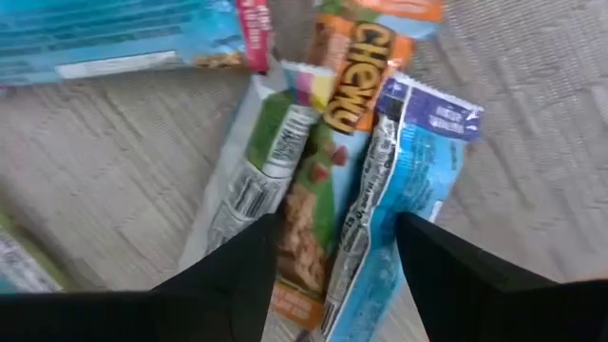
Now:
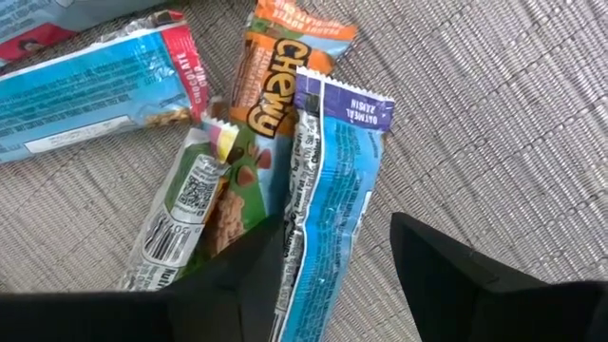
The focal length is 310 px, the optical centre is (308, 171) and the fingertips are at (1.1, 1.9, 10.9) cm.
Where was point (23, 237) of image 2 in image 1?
[41, 160]
